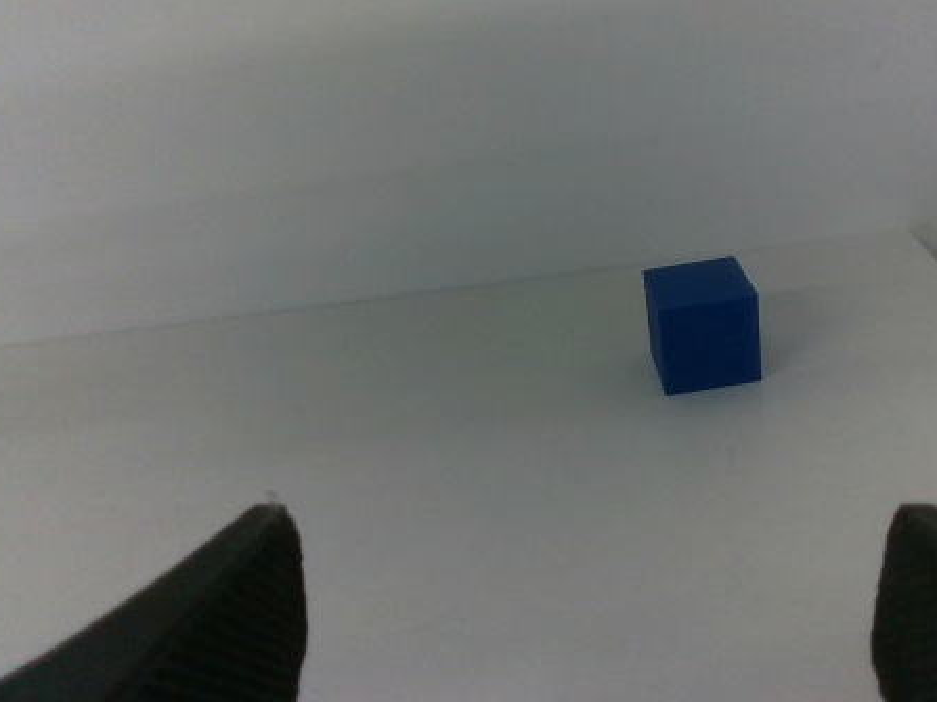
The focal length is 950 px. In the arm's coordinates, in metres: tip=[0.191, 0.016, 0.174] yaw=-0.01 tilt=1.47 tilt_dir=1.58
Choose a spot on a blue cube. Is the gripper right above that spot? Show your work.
Blue cube: pixel (701, 323)
Going straight down, the gripper lands: below the image
Error right in the image ≈ 0.056 m
Error up in the image ≈ 0.331 m
Image right, in the arm's axes = (cos(yaw), sin(yaw)) = (cos(-0.01), sin(-0.01)) = (1.000, -0.010)
Image up, in the arm's axes = (-sin(yaw), cos(yaw)) = (0.010, 1.000)
Move = error right · image right + error up · image up = 0.056 · (1.000, -0.010) + 0.331 · (0.010, 1.000) = (0.059, 0.330) m
New position = tip + move = (0.191, 0.016) + (0.059, 0.330) = (0.250, 0.346) m
Distance to move = √(0.059² + 0.330²) = 0.335 m
Lined up (within 0.02 m)? 0.335 ≥ 0.02, so no
